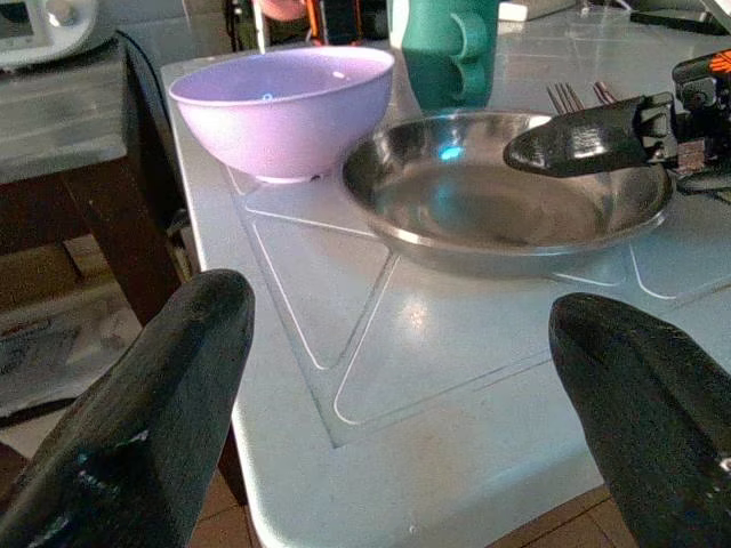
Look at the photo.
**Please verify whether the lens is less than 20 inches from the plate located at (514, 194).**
Yes

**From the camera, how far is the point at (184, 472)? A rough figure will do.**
3 inches

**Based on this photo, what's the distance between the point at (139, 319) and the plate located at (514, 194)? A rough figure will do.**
18 inches

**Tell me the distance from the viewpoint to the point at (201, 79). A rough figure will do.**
12 inches

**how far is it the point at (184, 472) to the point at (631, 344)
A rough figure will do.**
3 inches

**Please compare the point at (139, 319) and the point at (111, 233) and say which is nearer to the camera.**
The point at (111, 233)

